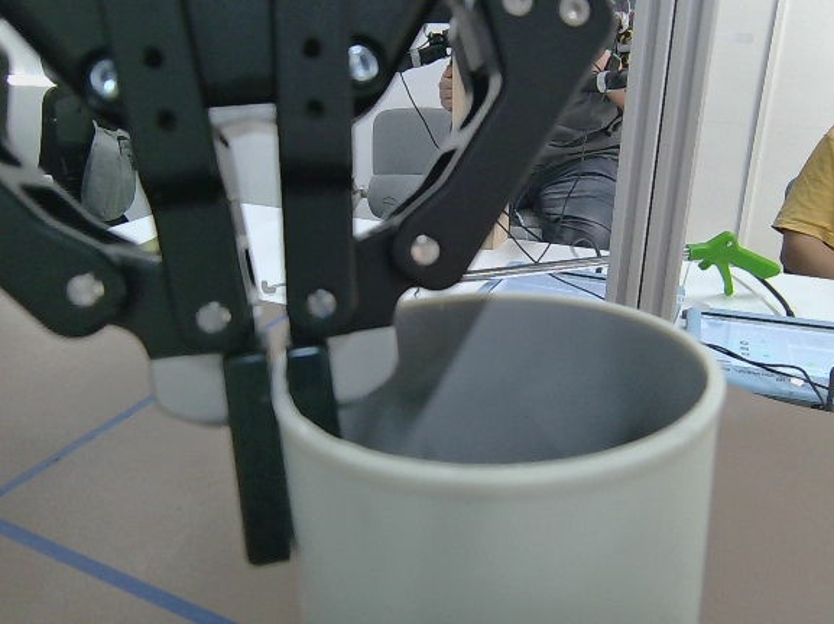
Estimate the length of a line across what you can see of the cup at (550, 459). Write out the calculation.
Physical size ≈ 7.0 cm
Endpoints: (286, 459), (713, 459)
Apparent size = 713 − 286 = 427 px
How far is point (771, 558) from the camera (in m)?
0.43
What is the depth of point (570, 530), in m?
0.09
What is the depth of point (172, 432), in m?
0.56
